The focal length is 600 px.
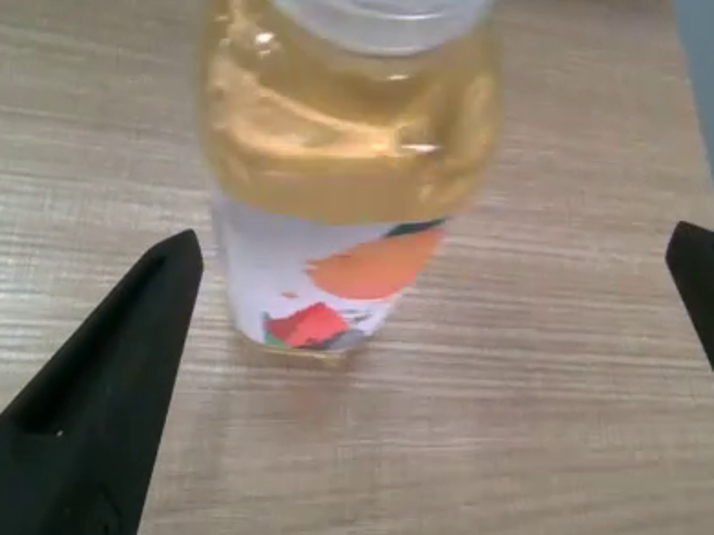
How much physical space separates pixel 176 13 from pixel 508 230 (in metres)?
0.19

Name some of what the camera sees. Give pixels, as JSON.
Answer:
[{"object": "bottle", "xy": [349, 152]}]

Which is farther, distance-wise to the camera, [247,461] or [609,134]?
[609,134]

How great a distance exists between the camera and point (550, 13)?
1.086 ft

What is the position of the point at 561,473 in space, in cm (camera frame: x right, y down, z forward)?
(8.6, 8.7, 24.5)

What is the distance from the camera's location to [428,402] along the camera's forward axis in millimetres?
245

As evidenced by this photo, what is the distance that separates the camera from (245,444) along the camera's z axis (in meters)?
0.23

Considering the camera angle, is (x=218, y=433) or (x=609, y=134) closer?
(x=218, y=433)

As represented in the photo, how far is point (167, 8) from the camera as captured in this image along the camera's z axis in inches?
11.17

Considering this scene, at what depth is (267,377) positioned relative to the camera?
0.23 meters

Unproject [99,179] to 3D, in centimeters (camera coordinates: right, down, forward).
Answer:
(-10.4, -3.6, 24.7)

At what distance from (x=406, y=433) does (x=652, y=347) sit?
12.7 centimetres

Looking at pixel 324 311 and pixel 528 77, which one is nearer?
pixel 324 311

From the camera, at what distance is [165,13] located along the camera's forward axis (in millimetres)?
282

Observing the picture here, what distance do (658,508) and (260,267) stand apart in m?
0.21

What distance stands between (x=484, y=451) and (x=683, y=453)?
0.10m

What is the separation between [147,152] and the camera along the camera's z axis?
0.26m

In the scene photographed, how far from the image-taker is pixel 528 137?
0.984 feet
